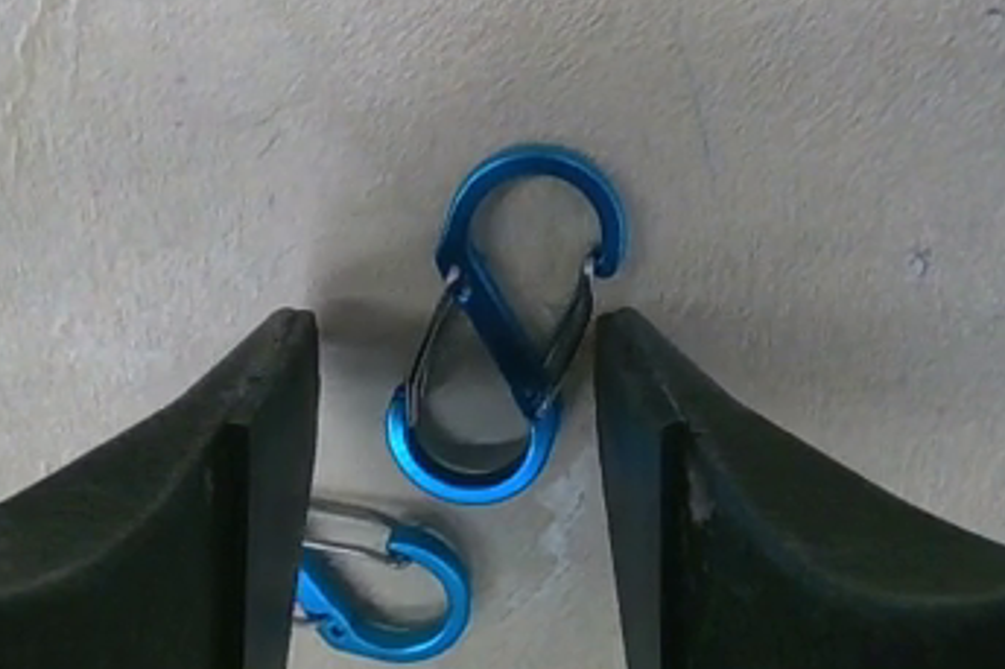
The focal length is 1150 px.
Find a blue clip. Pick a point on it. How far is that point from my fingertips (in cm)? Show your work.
Where the fingertips would meet: pixel (454, 336), depth ≈ 15.0 cm
Blue clip: pixel (533, 372), depth ≈ 15.1 cm
Forward = object depth - fingertip depth = 15.1 - 15.0 = 0.1 cm
Right of the fingertips ≈ 1.0 cm
Down from the fingertips ≈ 0.5 cm
Distance = √(forward² + right² + down²) = √(0.1² + 1.0² + 0.5²) = 1.1 cm
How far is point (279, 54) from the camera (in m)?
0.144
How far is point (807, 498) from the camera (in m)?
0.086
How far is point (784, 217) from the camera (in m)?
0.145
